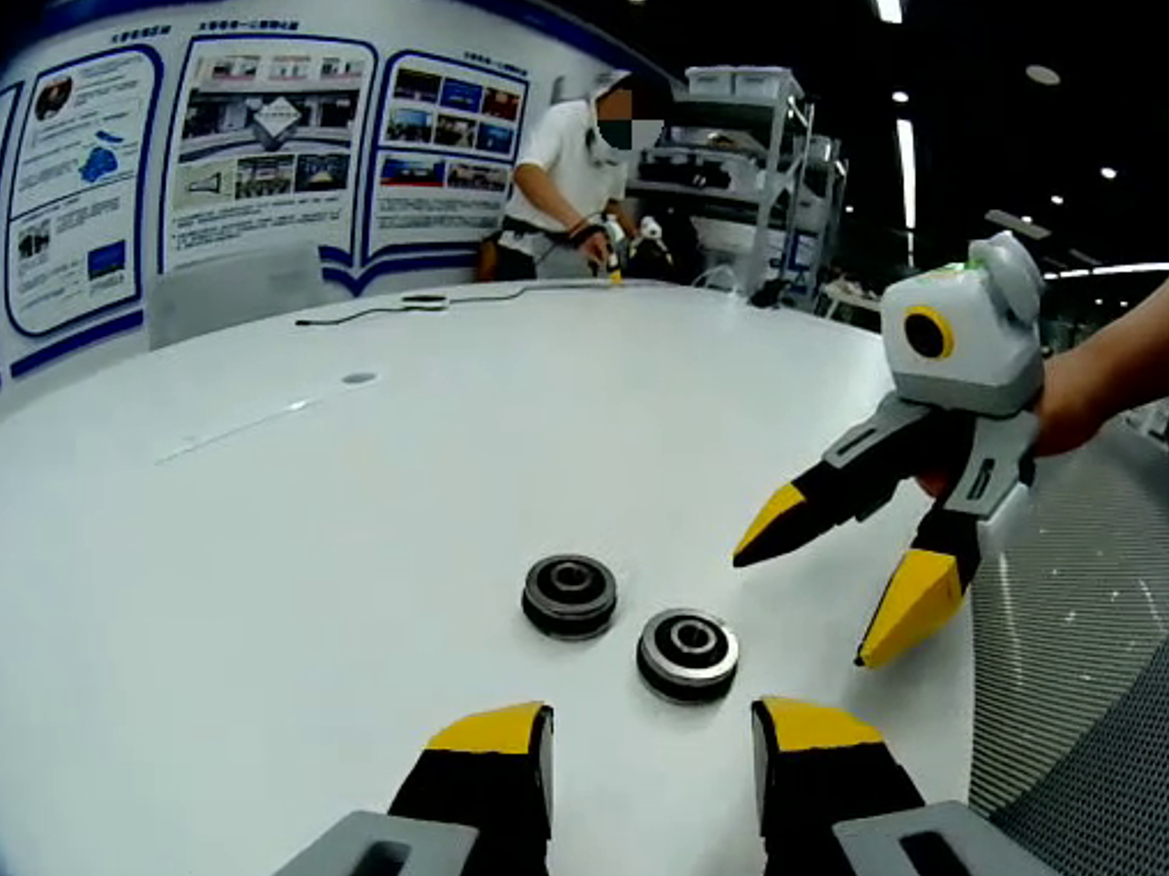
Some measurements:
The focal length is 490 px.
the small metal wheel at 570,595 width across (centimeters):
4.1
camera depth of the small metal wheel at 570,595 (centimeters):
20.9
